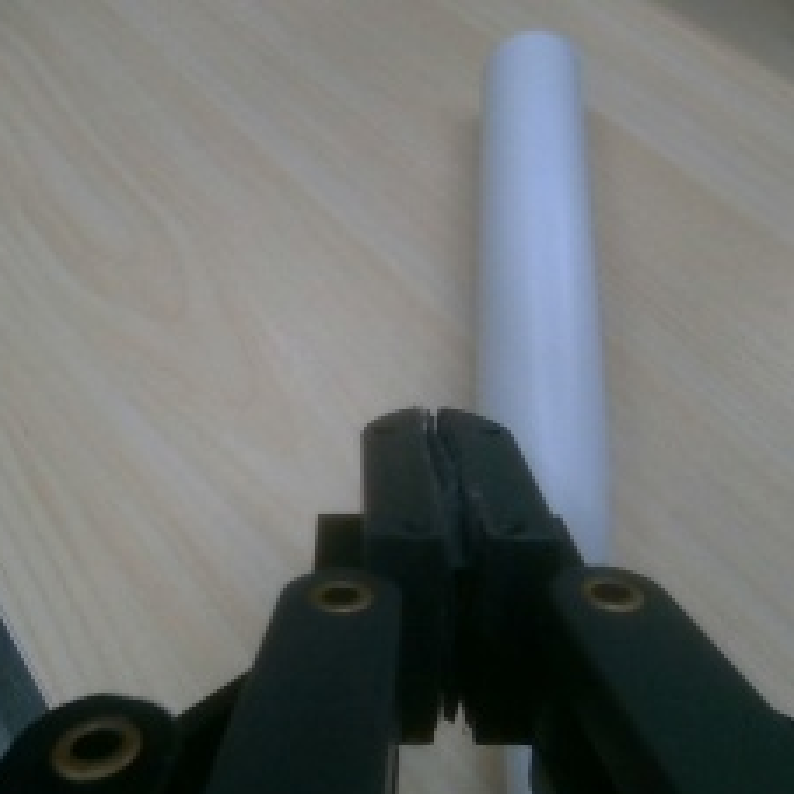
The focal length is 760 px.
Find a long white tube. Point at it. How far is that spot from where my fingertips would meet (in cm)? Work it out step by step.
Where the fingertips would meet: at (419, 463), depth ≈ 11.2 cm
Long white tube: at (543, 383), depth ≈ 14.7 cm
Ahead = object depth - fingertip depth = 14.7 - 11.2 = 3.5 cm
Right of the fingertips ≈ 2.7 cm
Down from the fingertips ≈ -1.4 cm
Total distance = sqrt(ahead^2 + right^2 + down^2) = sqrt(3.5^2 + 2.7^2 + (-1.4)^2) = 4.6 cm
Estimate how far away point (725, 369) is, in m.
0.169
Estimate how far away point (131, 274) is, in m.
0.185
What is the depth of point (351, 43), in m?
0.227
